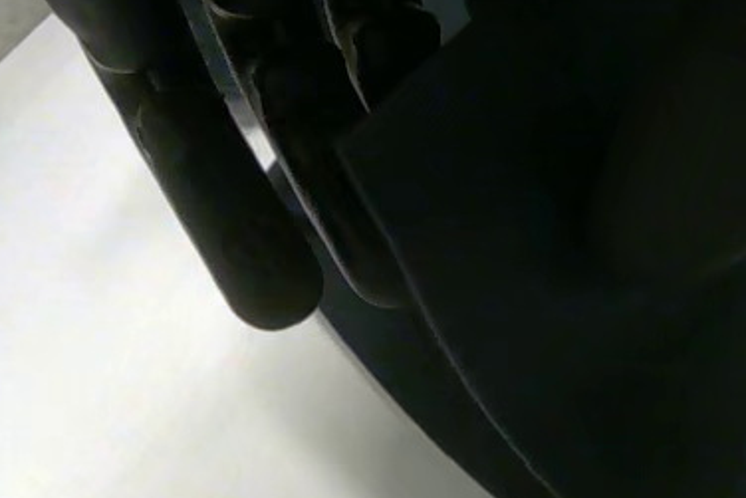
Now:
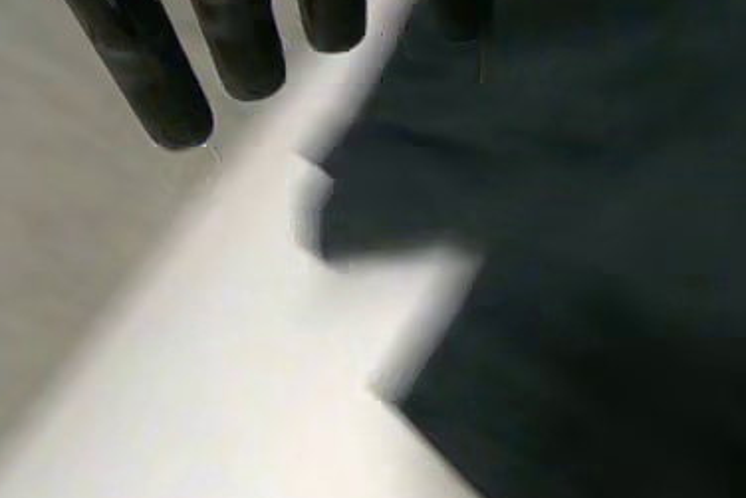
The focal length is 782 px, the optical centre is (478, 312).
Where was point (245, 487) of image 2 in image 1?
[24, 371]
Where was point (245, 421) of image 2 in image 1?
[37, 294]
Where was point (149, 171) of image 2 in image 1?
out of view
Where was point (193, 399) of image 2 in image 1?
out of view
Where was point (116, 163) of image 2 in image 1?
out of view
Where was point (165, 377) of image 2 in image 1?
out of view
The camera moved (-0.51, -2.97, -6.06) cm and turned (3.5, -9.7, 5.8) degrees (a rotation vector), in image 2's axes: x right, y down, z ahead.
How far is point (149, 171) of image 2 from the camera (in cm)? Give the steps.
Match in image 1: out of view, so can't triangulate
Estimated depth ≈ 74.9 cm
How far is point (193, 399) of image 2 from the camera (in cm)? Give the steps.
Match in image 1: out of view, so can't triangulate
Estimated depth ≈ 49.7 cm
